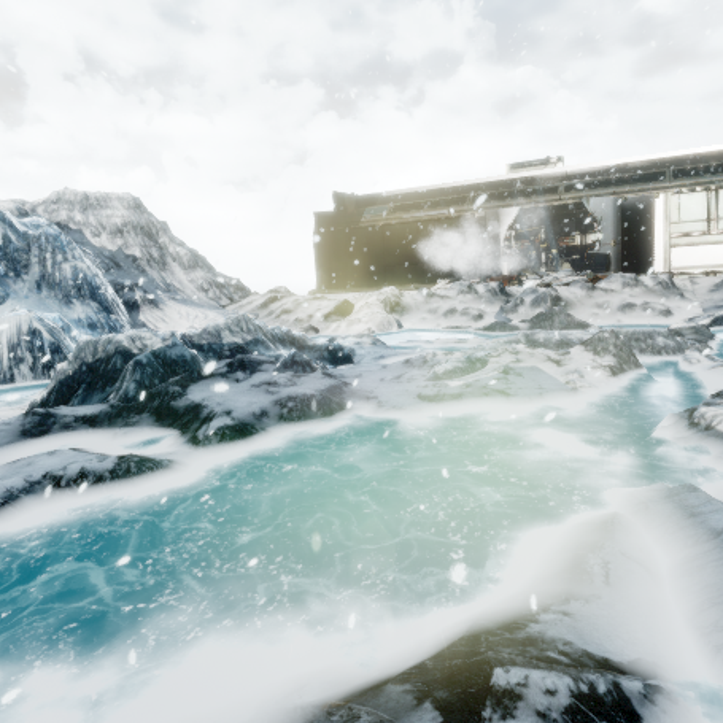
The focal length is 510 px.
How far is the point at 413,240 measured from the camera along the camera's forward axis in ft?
69.0

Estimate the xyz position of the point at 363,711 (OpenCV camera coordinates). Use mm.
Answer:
(11, 1317, 1993)

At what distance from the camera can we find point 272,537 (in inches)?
163

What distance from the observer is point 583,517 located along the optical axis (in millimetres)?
3639

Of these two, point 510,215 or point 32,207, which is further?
point 32,207

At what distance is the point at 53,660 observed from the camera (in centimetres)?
294

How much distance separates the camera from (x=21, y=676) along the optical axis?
2812 mm

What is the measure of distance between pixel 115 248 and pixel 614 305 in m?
17.7

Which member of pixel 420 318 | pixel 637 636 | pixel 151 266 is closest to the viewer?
pixel 637 636

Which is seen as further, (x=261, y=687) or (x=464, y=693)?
(x=261, y=687)

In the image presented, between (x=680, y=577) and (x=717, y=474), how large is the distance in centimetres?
172

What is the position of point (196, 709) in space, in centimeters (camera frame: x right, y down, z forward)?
(-74, 156, 241)

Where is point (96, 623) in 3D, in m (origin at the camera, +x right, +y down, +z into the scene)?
(-1.62, 1.60, 3.28)

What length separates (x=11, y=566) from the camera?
4000mm

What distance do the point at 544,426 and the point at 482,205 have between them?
53.1ft

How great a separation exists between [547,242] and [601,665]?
1016 inches

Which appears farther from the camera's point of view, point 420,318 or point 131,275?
point 131,275

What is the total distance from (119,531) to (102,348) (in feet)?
13.2

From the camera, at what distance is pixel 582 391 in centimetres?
667

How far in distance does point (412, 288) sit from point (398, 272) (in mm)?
1375

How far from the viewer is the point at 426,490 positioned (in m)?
4.75

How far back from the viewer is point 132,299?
55.2 feet

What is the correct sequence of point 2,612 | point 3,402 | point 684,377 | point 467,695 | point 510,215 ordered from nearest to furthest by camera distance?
point 467,695
point 2,612
point 684,377
point 3,402
point 510,215
